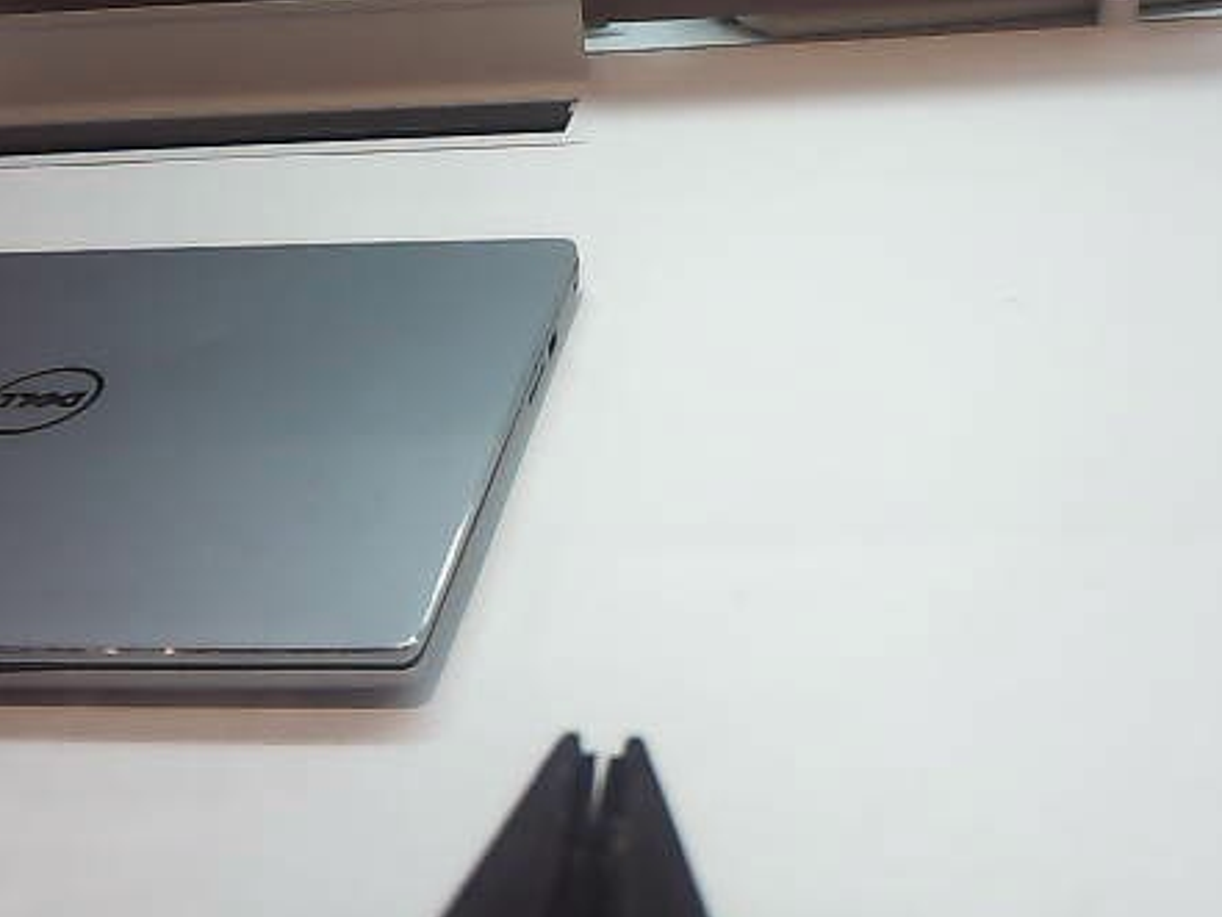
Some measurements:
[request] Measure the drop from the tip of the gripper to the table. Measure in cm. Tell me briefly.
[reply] The tool tip's height over the table is 15.9 cm.
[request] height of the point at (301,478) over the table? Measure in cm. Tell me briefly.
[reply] Measured up from the table, the point at (301,478) is at 2.1 cm.
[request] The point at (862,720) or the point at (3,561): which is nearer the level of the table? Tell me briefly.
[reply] The one that's lower is the point at (862,720).
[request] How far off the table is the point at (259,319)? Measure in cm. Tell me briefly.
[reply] Relative to the table, the height of the point at (259,319) is 2.1 cm.
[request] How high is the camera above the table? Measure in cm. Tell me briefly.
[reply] The lens's height over the table is 23.7 cm.
